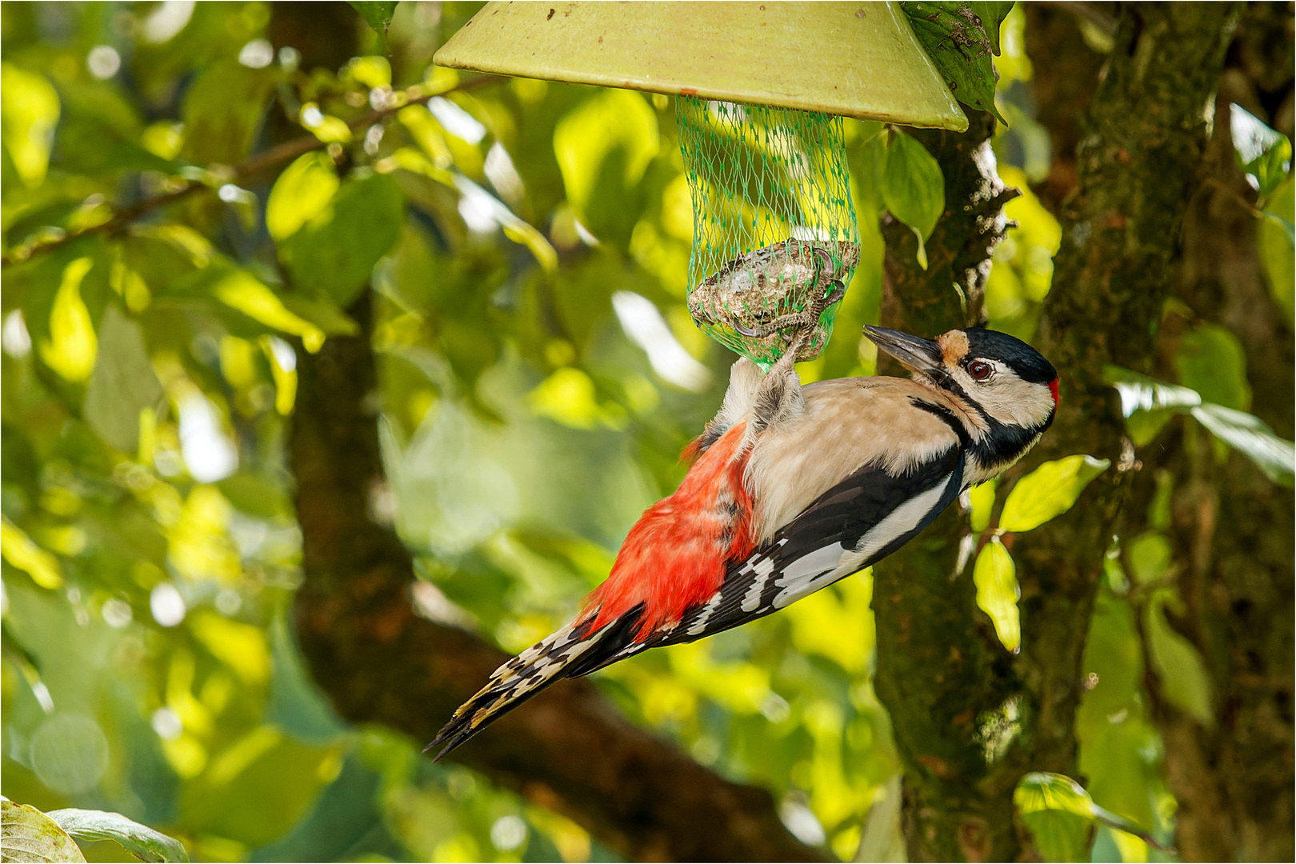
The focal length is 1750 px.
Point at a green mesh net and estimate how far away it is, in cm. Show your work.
Location: (766, 226)
Endpoints: (754, 106), (777, 360)
Apparent size = sqrt((777 - 754)**2 + (360 - 106)**2) = 255 px
True size ~ 7.3 cm
Depth = focal length * true size / apparent size = 1750 * 7.3 / 255 = 50.1 cm
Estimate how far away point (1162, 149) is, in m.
0.55
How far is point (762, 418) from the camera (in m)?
0.49
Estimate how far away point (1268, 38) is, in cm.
67.0
